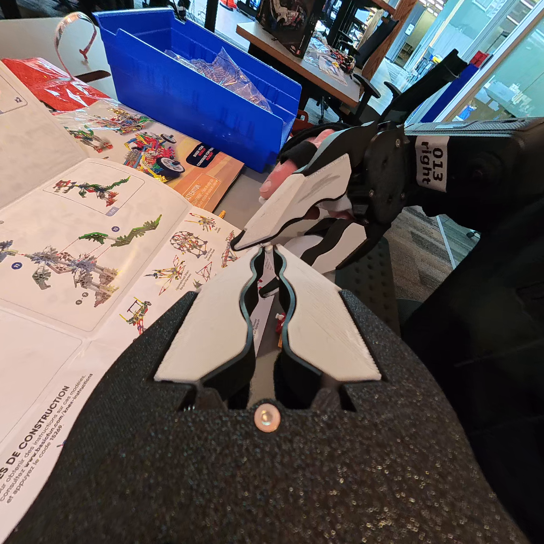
(1) Tell me how far it is between the point at (408, 167) and the point at (510, 67). [mm]
Solution: approximately 4351mm
(2) What is the distance between the camera and the red bag located at (50, 85), in mm?
Solution: approximately 333mm
(3) I'd like to know the distance between the point at (463, 244) and the sheet located at (88, 235). [mm]
Solution: approximately 3140mm
(4) How far apart, point to point, are the blue bin located at (191, 97) and the red bag located at (50, 85), in mm?
Solution: approximately 201mm
(5) Along the viewing direction, how far away is the blue bin located at (191, 97), in mm?
Solution: approximately 347mm
(6) How far from the camera would you say the point at (482, 96) is, in mm?
Solution: approximately 3006mm
(7) What depth would a depth sensor at the camera report for the point at (463, 244), in mm?
Solution: approximately 2429mm
